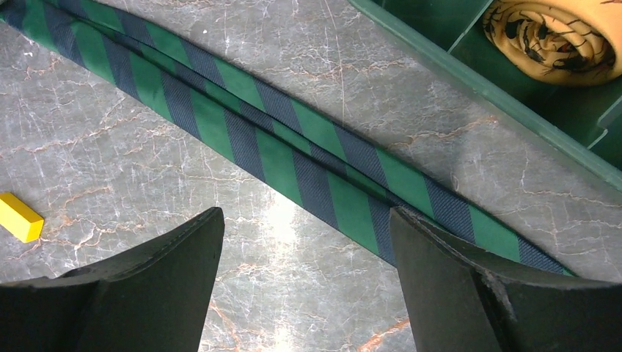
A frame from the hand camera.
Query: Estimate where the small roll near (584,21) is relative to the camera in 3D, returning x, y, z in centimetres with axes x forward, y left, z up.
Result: (10.6, -9.2, 5.2)
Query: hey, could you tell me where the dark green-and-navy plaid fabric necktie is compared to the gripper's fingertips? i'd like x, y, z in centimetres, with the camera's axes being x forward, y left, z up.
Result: (6.5, -1.6, 2.0)
